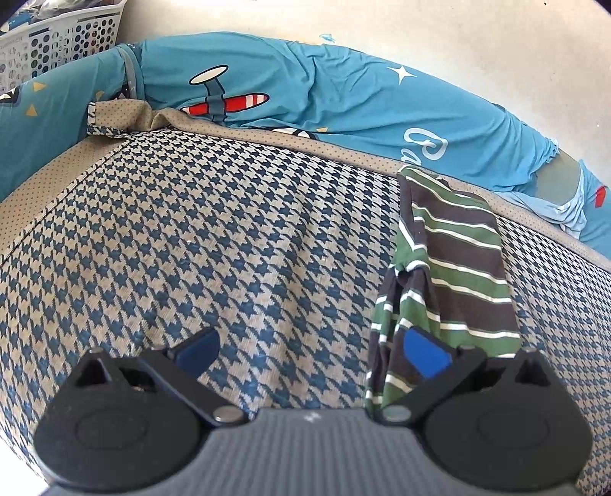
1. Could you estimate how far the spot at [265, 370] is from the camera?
19.5 centimetres
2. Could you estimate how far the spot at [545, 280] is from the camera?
33.9 centimetres
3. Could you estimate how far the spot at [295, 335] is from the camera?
22.4 centimetres
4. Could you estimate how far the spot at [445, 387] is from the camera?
6.8 centimetres
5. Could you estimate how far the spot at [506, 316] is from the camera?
26.9 centimetres
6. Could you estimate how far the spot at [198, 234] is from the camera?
28.0 centimetres
